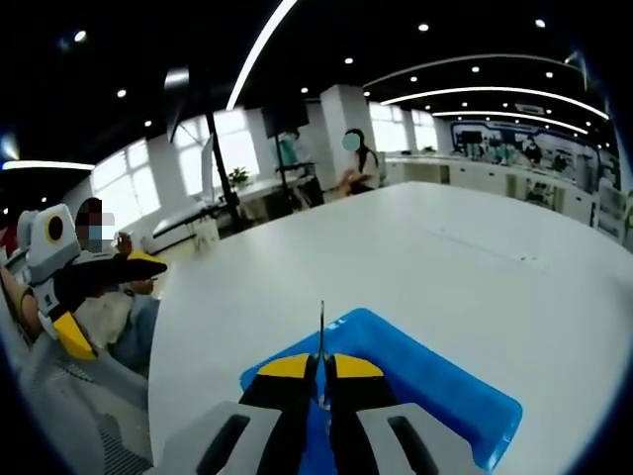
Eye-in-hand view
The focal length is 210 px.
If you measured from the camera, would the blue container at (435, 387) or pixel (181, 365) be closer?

the blue container at (435, 387)

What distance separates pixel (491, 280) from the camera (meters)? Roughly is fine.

around 0.23 m

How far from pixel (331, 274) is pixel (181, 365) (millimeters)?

around 264 mm

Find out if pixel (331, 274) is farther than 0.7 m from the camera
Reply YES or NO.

NO

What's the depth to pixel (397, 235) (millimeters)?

around 433 mm

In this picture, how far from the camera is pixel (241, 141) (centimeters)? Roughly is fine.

around 352 cm

